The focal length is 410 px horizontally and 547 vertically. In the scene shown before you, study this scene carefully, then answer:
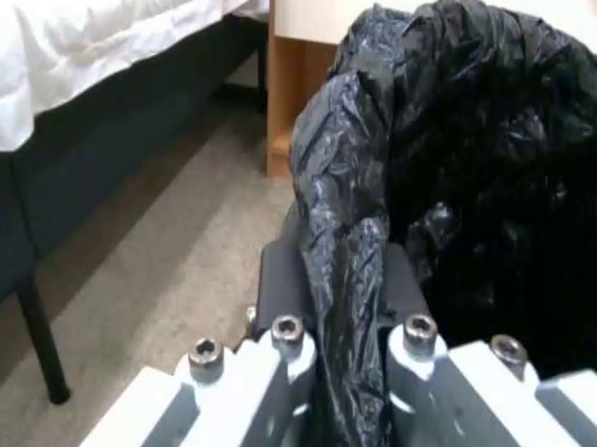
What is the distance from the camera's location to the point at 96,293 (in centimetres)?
74.6

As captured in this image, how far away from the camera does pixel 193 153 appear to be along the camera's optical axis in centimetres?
114.8

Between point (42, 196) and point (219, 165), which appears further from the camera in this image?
point (219, 165)

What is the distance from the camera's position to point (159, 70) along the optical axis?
67.9 cm

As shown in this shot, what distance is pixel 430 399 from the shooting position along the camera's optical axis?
0.086 meters

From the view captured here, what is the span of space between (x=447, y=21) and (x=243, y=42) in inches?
38.47

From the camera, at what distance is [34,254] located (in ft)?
1.585

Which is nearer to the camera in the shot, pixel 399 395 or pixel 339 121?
pixel 399 395

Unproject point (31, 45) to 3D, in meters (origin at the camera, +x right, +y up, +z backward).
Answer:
(-0.244, 0.122, -0.364)

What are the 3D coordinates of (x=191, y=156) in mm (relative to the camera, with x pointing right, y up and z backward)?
(-303, 142, -1140)

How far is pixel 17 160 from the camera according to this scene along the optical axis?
0.425 m

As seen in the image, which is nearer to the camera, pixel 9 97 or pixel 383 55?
pixel 383 55

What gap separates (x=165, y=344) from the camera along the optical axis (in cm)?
67.5

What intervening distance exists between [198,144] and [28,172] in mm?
757

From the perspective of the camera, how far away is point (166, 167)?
1.087 meters

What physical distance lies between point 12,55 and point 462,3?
1.190 ft

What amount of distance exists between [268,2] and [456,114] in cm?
91.2

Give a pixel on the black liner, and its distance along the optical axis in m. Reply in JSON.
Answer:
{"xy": [345, 270], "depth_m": 0.098}
